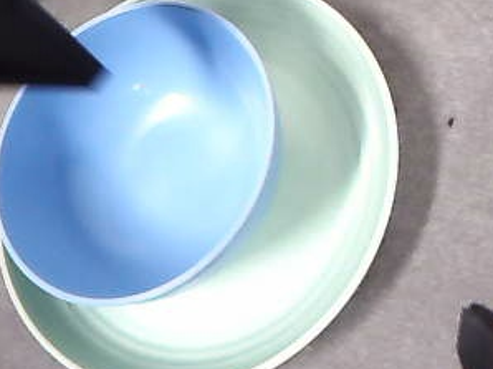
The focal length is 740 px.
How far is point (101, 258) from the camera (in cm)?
34.3
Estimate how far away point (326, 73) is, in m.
0.352
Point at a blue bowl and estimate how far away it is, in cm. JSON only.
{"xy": [129, 177], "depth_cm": 37.6}
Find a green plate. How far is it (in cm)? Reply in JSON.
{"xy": [225, 328], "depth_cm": 33.0}
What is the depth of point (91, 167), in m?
0.377
